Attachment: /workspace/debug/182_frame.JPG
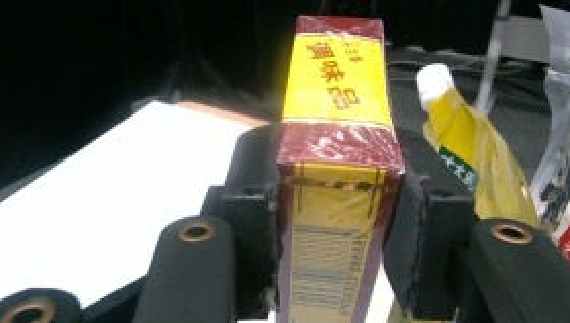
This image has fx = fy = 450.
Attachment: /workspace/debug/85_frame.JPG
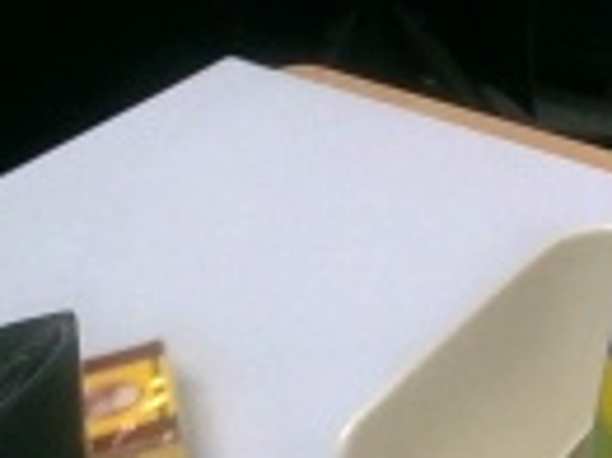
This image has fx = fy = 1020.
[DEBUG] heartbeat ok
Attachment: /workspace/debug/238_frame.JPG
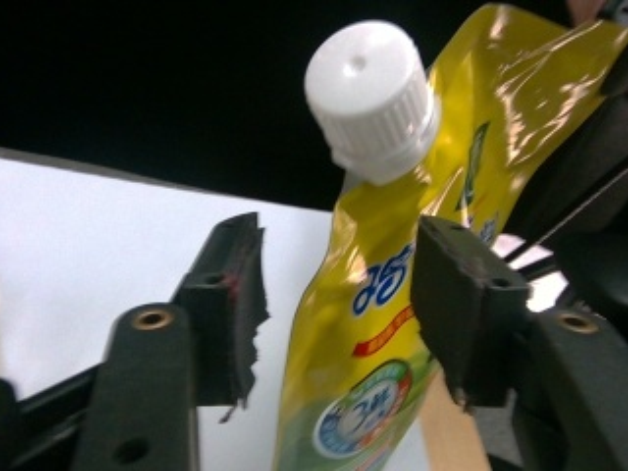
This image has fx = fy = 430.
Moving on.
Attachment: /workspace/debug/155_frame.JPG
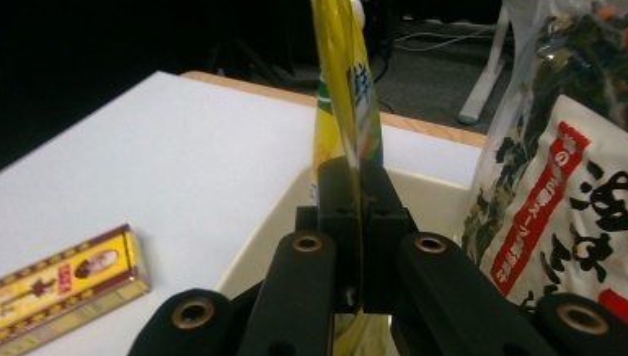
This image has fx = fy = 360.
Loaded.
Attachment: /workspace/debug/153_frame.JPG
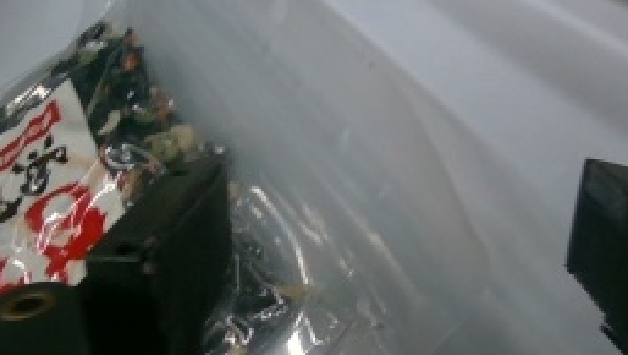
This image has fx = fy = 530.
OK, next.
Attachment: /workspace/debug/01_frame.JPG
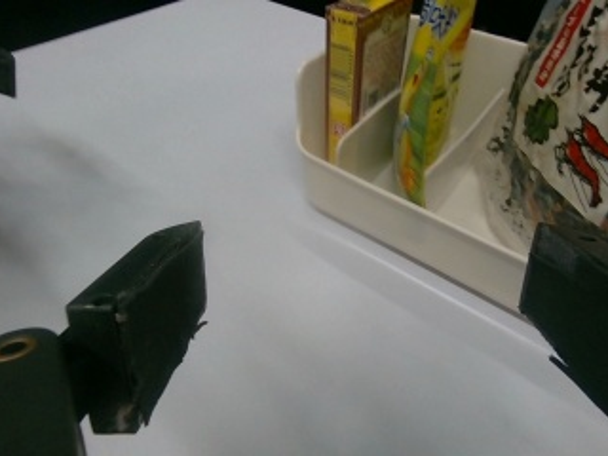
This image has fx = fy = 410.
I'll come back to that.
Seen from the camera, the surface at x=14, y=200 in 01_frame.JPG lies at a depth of 0.30 m.
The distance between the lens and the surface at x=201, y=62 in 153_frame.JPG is 0.19 m.
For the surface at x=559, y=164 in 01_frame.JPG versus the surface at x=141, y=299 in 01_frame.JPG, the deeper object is the surface at x=559, y=164 in 01_frame.JPG.
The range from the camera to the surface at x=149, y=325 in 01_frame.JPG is 0.07 m.
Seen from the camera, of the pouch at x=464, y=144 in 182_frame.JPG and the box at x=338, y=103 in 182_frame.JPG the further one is the pouch.
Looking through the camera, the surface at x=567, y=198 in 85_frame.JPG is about 0.49 m away.
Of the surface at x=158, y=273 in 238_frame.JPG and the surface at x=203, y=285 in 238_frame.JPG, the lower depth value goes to the surface at x=203, y=285 in 238_frame.JPG.
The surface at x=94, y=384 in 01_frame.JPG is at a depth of 0.07 m.
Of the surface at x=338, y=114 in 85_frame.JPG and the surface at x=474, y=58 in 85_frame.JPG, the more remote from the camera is the surface at x=474, y=58 in 85_frame.JPG.
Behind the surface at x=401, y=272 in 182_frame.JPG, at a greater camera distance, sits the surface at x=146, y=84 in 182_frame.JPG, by 1.43 m.
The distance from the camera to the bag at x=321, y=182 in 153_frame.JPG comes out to 0.15 m.
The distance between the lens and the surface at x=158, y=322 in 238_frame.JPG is 0.07 m.
